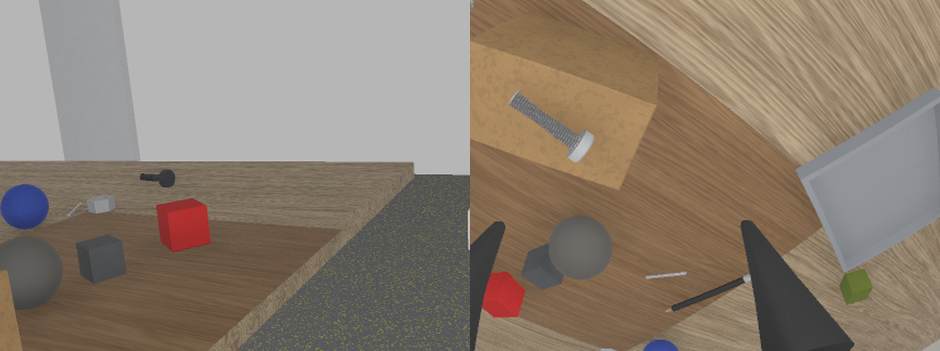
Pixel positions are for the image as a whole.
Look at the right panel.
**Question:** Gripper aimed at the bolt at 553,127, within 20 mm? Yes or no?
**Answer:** no

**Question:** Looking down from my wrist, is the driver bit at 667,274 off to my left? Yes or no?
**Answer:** no

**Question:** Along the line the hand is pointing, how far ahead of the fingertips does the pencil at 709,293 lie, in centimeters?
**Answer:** Roughly 11.7 cm.

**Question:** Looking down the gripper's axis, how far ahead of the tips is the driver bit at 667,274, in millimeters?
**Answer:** Around 121 mm to go.

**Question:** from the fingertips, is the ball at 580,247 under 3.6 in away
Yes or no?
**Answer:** no

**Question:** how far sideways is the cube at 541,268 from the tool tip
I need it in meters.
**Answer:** 0.104 m left.

